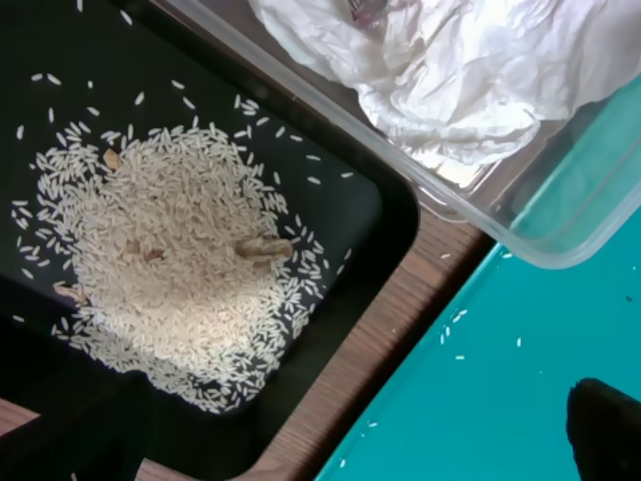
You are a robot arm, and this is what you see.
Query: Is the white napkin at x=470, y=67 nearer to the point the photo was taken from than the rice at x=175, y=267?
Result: yes
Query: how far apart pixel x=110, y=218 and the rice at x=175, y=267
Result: approximately 0.040 m
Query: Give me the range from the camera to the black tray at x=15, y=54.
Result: approximately 0.213 m
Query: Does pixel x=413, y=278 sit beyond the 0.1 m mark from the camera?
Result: yes
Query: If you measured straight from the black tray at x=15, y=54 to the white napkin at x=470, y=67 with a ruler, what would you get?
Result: approximately 0.208 m
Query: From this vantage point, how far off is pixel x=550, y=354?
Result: approximately 0.265 m
